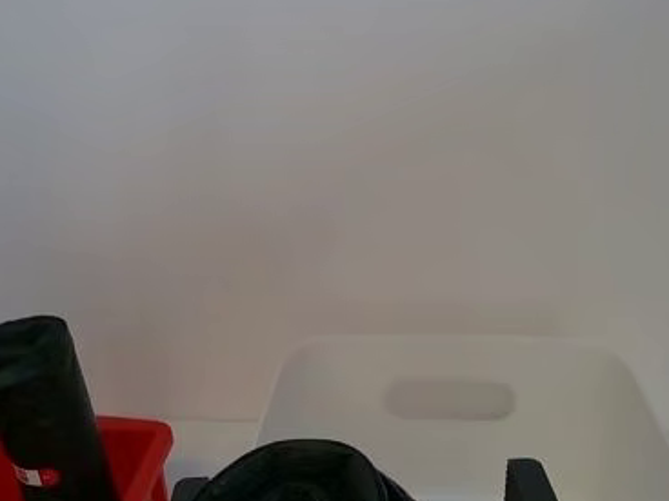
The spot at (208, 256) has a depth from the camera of 484 millimeters.
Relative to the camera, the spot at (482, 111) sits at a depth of 416 millimeters.
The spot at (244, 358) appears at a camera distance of 521 millimeters.
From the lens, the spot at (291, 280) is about 485 millimeters away.
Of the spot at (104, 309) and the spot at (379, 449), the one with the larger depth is the spot at (104, 309).
